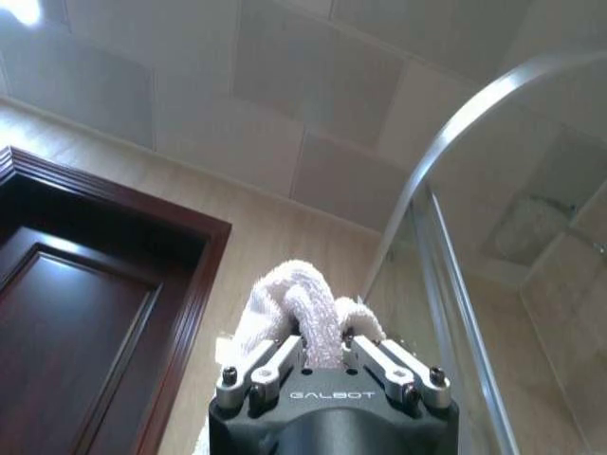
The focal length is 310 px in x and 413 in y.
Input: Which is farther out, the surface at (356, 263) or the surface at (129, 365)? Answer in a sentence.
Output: The surface at (356, 263) is the more distant one.
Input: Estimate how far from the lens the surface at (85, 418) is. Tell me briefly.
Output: Somewhere near 0.817 metres.
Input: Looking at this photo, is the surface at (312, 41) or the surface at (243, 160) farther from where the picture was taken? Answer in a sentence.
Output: The surface at (243, 160) sits farther back.
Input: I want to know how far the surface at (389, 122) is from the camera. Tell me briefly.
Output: Around 1.217 metres.
